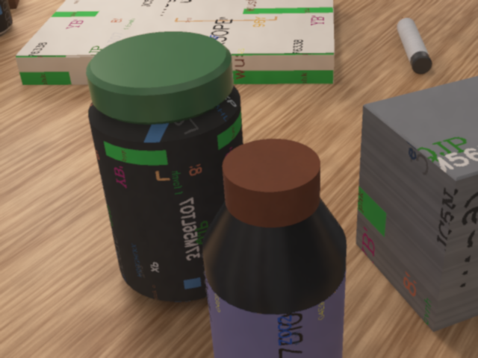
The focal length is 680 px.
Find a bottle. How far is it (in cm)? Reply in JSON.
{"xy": [275, 257], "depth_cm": 20.4}
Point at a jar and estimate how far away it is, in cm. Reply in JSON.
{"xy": [163, 153], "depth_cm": 25.0}
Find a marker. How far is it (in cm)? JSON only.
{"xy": [414, 46], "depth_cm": 48.2}
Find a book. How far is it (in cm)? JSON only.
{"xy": [241, 25], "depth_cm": 50.8}
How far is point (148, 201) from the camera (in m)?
0.263
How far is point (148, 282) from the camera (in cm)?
29.0
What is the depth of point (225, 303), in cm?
21.7
